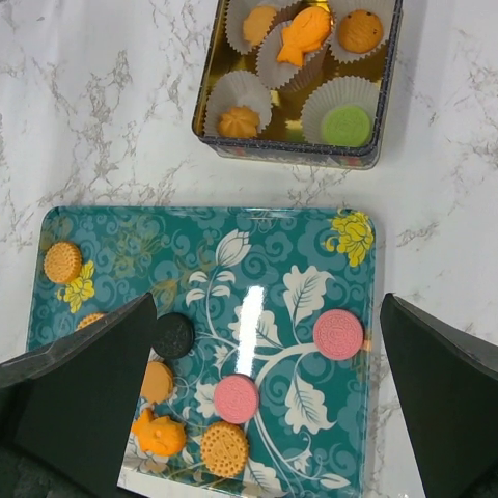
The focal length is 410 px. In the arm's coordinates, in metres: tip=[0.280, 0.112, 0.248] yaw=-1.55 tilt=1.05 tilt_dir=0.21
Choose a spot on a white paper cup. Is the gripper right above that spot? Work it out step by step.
White paper cup: pixel (239, 88)
Spot straight below the gripper: (345, 310)
Gap right in the image ≈ -0.098 m
Gap up in the image ≈ 0.224 m
Image right, in the arm's axes = (cos(yaw), sin(yaw)) = (cos(-1.55), sin(-1.55)) = (0.021, -1.000)
Image up, in the arm's axes = (-sin(yaw), cos(yaw)) = (1.000, 0.021)
Move = gap right × image right + gap up × image up = -0.098 × (0.021, -1.000) + 0.224 × (1.000, 0.021) = (0.222, 0.103) m
New position = tip + move = (0.280, 0.112) + (0.222, 0.103) = (0.502, 0.215) m
Length of the move = √(0.222² + 0.103²) = 0.245 m
Lined up (within 0.02 m)? 0.245 ≥ 0.02, so no
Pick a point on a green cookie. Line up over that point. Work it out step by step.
Green cookie: pixel (346, 125)
Spot straight below the gripper: (345, 310)
Gap right in the image ≈ 0.007 m
Gap up in the image ≈ 0.171 m
Image right, in the arm's axes = (cos(yaw), sin(yaw)) = (cos(-1.55), sin(-1.55)) = (0.021, -1.000)
Image up, in the arm's axes = (-sin(yaw), cos(yaw)) = (1.000, 0.021)
Move = gap right × image right + gap up × image up = 0.007 × (0.021, -1.000) + 0.171 × (1.000, 0.021) = (0.171, -0.003) m
New position = tip + move = (0.280, 0.112) + (0.171, -0.003) = (0.451, 0.109) m
Length of the move = √(0.171² + (-0.003)²) = 0.171 m
Already lined up (within 0.02 m)? 0.171 ≥ 0.02, so no
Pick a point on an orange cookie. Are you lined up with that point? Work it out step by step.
Orange cookie: pixel (63, 256)
Spot straight below the gripper: (345, 310)
Gap right in the image ≈ -0.312 m
Gap up in the image ≈ 0.061 m
Image right, in the arm's axes = (cos(yaw), sin(yaw)) = (cos(-1.55), sin(-1.55)) = (0.021, -1.000)
Image up, in the arm's axes = (-sin(yaw), cos(yaw)) = (1.000, 0.021)
Move = gap right × image right + gap up × image up = -0.312 × (0.021, -1.000) + 0.061 × (1.000, 0.021) = (0.054, 0.313) m
New position = tip + move = (0.280, 0.112) + (0.054, 0.313) = (0.334, 0.425) m
Length of the move = √(0.054² + 0.313²) = 0.318 m
Lined up (within 0.02 m)? 0.318 ≥ 0.02, so no
